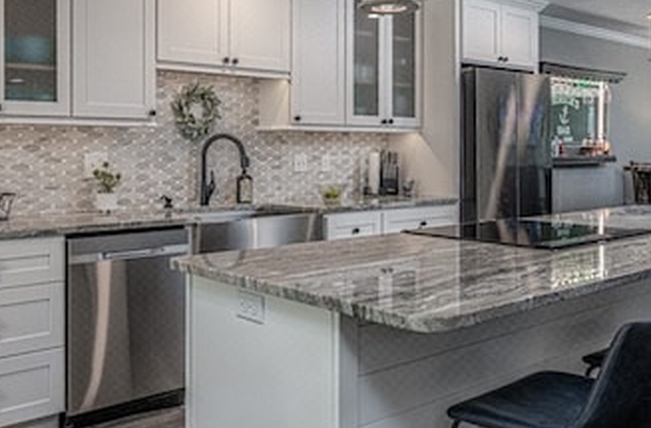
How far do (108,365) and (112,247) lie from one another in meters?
0.53

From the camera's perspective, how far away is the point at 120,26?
3518 mm

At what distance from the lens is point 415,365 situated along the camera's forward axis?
185 cm

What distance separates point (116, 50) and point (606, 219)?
2.46m

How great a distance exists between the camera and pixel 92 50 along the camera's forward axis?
3430 mm

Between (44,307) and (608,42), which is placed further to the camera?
(608,42)

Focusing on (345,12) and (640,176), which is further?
(640,176)

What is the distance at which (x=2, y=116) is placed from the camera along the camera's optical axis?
3.18m

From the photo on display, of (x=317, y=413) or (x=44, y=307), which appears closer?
(x=317, y=413)

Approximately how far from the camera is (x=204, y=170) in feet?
13.5

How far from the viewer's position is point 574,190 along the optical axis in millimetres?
6854

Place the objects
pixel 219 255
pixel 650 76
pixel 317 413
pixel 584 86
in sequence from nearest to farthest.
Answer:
pixel 317 413 → pixel 219 255 → pixel 584 86 → pixel 650 76

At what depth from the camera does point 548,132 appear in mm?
5347

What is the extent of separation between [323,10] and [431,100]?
3.43ft

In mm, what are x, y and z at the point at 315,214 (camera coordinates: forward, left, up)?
(4011, 58, 5)

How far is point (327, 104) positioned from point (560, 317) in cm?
249

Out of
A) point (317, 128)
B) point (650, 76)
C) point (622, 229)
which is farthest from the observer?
point (650, 76)

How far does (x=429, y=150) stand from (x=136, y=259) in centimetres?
246

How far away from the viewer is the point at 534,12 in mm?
5487

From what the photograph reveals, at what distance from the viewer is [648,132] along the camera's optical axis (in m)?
8.07

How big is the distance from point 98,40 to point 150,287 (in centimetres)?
124

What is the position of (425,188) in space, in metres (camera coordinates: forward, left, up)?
(5.10, -0.70, 0.19)

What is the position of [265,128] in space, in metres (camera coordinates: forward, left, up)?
(4.43, 0.37, 0.54)
